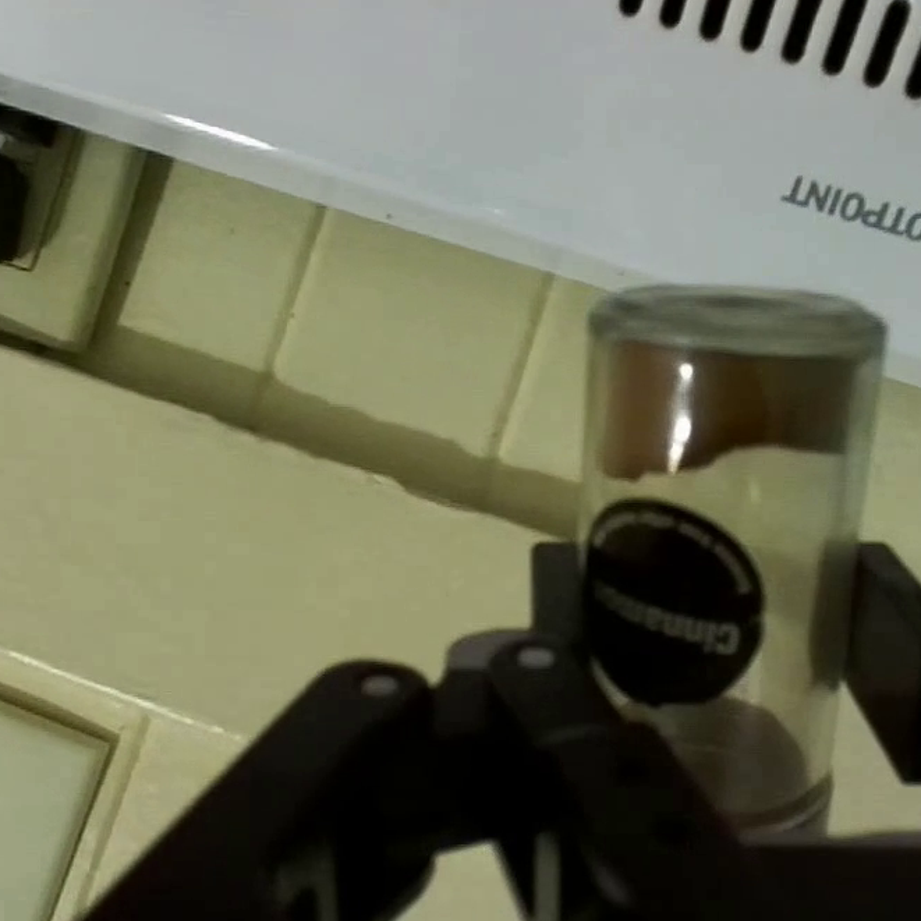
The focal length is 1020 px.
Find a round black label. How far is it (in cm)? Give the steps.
Pixel: (675, 594)
Edges: (672, 506), (672, 702)
Size in pixels = 702 − 506 = 196 px
Physical size ≈ 2.9 cm
Distance = focal length × physical size ÷ size in pixels = 1020 × 2.9 ÷ 196 = 15.1 cm
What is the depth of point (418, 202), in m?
0.288
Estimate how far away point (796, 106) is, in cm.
26.2
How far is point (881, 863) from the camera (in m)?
0.092
